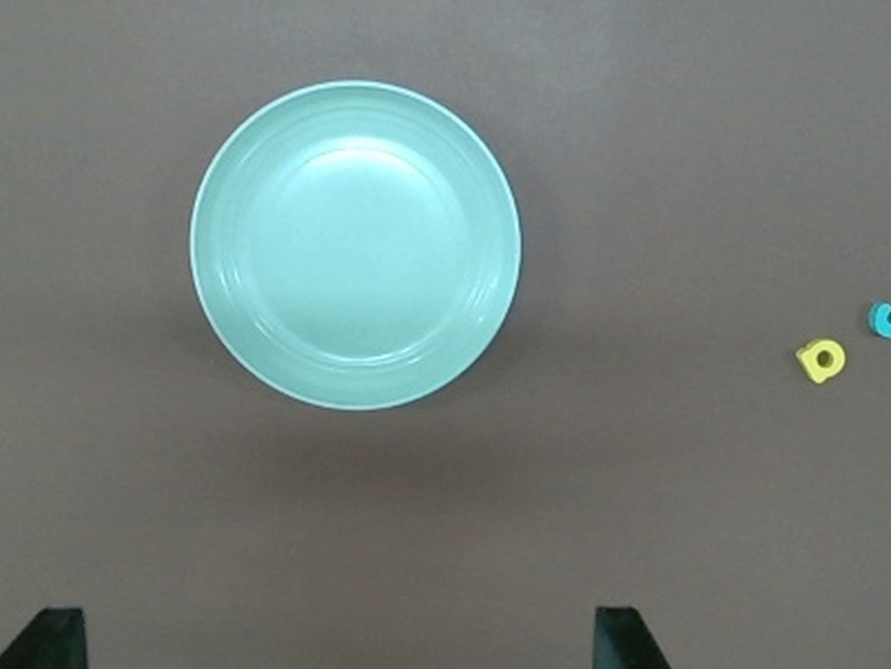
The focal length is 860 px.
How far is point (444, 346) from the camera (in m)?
0.533
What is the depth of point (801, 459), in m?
0.557
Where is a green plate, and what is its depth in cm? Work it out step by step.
Location: (357, 246)
Edges: (189, 246), (519, 246)
Apparent span = 519 − 189 = 330 px
True span ≈ 19.7 cm
Distance = focal length × true span / apparent span = 860 × 19.7 / 330 = 51.3 cm
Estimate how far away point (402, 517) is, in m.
0.568
